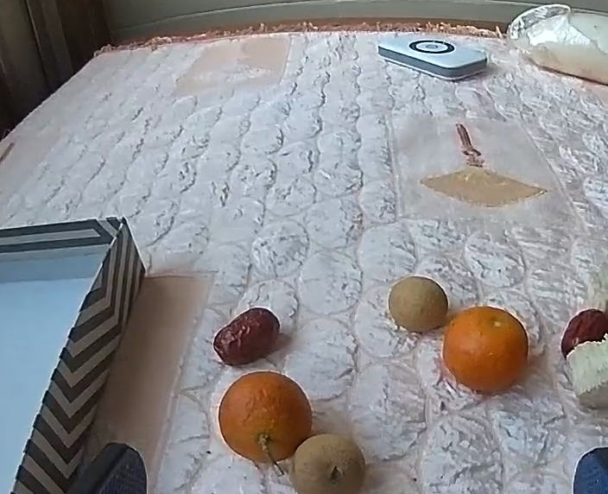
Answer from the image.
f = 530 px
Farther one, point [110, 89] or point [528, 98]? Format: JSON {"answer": "point [110, 89]"}
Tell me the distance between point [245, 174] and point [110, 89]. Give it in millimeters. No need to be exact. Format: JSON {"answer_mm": 266}
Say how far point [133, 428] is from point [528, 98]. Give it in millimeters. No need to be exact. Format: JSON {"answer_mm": 386}
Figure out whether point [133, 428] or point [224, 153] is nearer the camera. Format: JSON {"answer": "point [133, 428]"}
